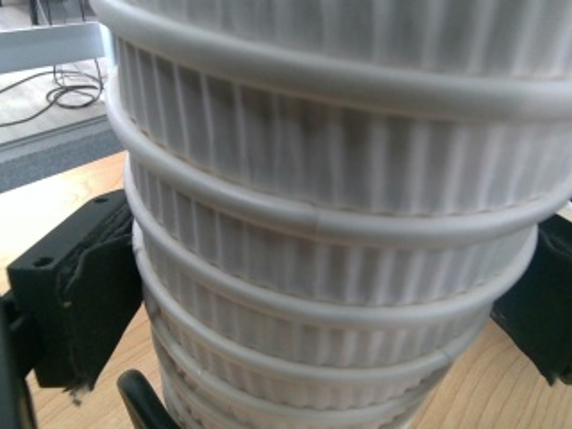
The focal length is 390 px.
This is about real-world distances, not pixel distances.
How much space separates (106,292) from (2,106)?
2.131 metres

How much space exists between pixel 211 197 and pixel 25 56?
1.853 m

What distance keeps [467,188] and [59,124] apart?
1.962 m

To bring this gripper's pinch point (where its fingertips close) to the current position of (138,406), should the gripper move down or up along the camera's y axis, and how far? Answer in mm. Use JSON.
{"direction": "down", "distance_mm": 44}

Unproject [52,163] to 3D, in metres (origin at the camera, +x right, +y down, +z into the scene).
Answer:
(-0.880, -0.192, 1.447)

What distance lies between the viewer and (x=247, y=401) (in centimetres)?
6.3

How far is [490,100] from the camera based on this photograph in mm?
34

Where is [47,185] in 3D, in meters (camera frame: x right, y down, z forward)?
(-0.231, -0.029, 0.371)

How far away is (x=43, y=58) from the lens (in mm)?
1536

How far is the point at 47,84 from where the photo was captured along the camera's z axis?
1951mm

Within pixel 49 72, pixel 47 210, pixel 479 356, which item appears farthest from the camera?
pixel 49 72

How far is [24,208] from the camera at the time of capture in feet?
1.112

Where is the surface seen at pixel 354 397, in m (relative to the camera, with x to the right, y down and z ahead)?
(0.011, 0.029, 0.060)

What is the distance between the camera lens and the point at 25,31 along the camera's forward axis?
144.0cm

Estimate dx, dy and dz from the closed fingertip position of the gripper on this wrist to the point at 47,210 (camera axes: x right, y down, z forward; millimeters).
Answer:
(-221, -6, 229)

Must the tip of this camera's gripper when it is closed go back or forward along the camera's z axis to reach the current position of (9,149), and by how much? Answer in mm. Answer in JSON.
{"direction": "forward", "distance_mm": 1372}

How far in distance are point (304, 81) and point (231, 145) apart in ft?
0.035

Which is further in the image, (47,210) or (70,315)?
(47,210)

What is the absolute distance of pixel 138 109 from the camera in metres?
0.046

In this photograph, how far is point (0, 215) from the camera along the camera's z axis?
1.079ft

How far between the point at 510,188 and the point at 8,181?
64.39 inches

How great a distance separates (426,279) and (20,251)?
340mm

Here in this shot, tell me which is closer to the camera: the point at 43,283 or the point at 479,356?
the point at 43,283

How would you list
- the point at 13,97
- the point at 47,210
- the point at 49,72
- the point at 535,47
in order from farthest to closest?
the point at 49,72, the point at 13,97, the point at 47,210, the point at 535,47

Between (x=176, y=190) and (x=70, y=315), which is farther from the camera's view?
(x=70, y=315)

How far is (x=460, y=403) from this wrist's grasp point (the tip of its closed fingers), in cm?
20.3

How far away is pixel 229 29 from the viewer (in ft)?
0.116
